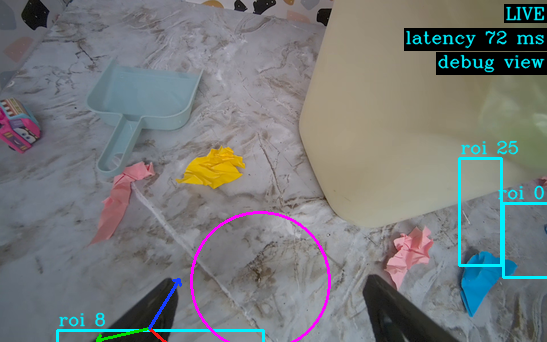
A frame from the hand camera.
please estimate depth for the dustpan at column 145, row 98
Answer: 10.6 in from the camera.
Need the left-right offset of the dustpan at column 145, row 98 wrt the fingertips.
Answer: My estimate is 6.8 in left.
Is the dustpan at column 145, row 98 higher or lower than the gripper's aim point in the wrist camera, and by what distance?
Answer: A correction of 2.5 in up.
